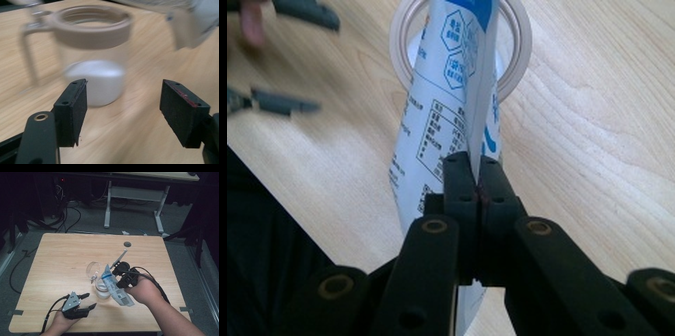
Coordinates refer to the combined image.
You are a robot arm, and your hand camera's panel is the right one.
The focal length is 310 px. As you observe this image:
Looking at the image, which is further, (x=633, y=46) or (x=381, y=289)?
(x=633, y=46)

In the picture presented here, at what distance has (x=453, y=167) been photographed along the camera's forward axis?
104 mm

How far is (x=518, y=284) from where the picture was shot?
7.2cm

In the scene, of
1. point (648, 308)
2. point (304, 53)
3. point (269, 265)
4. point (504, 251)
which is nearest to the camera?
point (648, 308)

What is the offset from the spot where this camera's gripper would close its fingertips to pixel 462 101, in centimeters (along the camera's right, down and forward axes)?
(-0.1, -3.4, 1.4)

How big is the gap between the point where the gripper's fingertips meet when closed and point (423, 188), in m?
0.039

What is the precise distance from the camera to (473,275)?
3.34 inches

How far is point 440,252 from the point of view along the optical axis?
0.064m

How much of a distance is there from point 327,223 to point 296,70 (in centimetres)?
13.5

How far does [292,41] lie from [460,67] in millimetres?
203

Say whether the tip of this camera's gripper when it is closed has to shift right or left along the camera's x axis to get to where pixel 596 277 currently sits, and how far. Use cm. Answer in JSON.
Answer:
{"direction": "right", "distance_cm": 2.1}

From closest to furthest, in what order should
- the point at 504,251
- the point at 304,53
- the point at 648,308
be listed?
the point at 648,308 < the point at 504,251 < the point at 304,53

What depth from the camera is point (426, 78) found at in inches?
5.35

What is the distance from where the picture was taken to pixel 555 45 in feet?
0.849

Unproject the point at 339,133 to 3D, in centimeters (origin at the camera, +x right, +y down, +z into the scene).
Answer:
(-9.6, -3.0, 26.0)

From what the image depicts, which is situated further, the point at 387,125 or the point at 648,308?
the point at 387,125

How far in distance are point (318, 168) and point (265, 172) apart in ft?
0.154

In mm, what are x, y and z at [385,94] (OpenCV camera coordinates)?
(-56, -63, 259)

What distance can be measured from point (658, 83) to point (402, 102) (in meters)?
0.219

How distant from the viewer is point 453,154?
0.408ft

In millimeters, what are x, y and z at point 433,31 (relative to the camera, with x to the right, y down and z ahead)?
(-8, -59, 131)

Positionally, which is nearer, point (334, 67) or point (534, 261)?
point (534, 261)

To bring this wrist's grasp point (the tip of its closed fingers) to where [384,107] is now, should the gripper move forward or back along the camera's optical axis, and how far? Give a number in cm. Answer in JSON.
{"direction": "forward", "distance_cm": 14.7}

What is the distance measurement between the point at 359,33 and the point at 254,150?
5.37 inches

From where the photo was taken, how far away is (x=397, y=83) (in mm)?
258

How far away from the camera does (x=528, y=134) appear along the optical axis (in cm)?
26.2

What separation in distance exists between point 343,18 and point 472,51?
0.197 m
